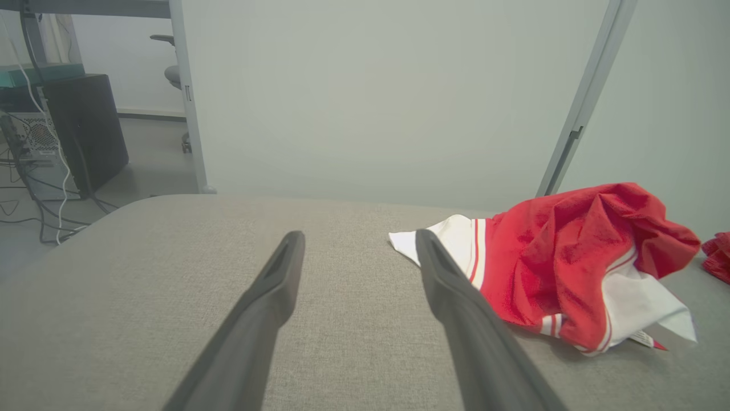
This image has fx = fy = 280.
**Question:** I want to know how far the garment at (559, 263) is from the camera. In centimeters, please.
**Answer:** Approximately 25.7 cm.

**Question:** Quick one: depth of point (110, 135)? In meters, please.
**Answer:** Close to 1.348 m.

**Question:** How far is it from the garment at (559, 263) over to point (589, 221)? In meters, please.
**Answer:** ~0.048 m

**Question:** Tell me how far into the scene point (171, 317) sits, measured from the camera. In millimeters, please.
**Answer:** The camera is 239 mm from point (171, 317).

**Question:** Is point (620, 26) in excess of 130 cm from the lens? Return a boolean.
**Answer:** False

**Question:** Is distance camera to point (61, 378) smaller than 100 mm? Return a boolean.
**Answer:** False

